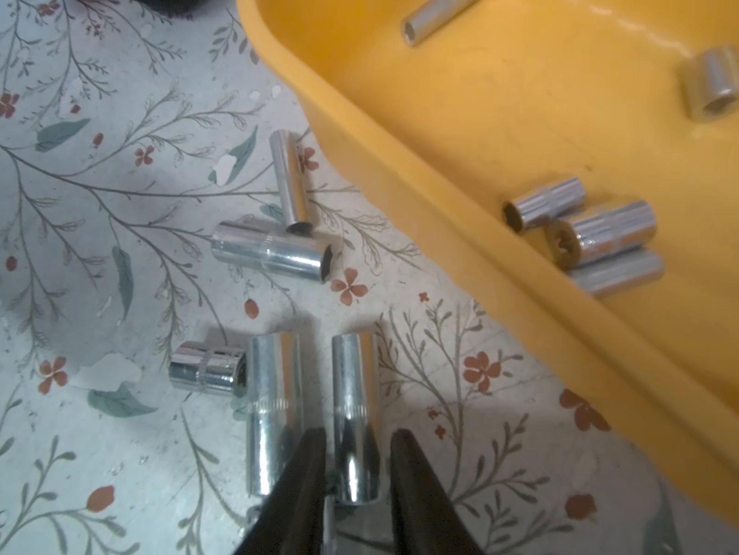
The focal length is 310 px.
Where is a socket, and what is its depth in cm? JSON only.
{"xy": [353, 375], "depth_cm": 10.9}
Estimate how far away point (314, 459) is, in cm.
8.4
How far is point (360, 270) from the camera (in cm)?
13.3
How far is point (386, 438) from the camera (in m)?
0.113
